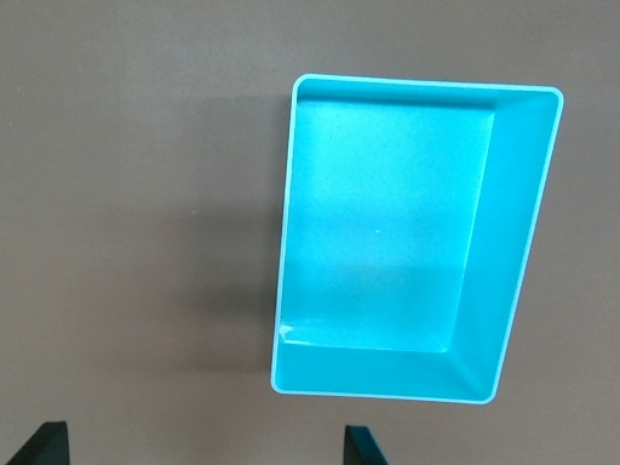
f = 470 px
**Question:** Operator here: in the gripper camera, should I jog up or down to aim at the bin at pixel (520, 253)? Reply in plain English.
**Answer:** To point straight at the bin, the robot's hand shifts in its camera picture up.

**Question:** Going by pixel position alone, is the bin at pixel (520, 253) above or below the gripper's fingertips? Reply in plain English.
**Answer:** In the camera image, the bin at pixel (520, 253) is above the gripper's fingertips.

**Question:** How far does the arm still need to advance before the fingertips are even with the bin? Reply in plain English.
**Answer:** The remaining forward travel before the fingers are even with the bin is 296 mm.

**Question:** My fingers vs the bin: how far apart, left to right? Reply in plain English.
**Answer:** Relative to the jaws, the side-to-side position of the bin is 287 mm right.

